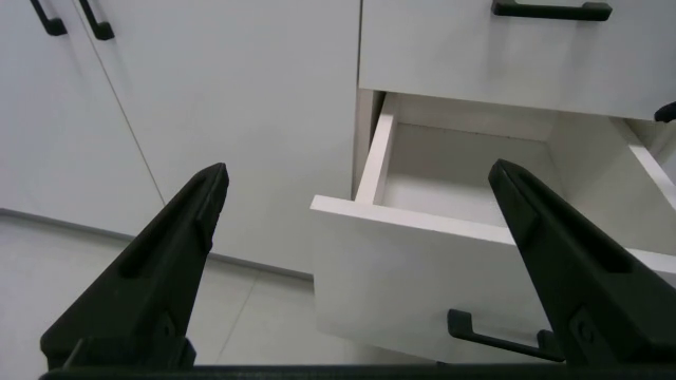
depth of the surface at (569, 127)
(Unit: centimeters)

56 cm

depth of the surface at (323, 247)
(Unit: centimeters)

32 cm

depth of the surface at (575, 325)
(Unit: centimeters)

9 cm

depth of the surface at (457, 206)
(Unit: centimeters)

53 cm

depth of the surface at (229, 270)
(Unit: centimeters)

81 cm

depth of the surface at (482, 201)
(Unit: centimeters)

54 cm

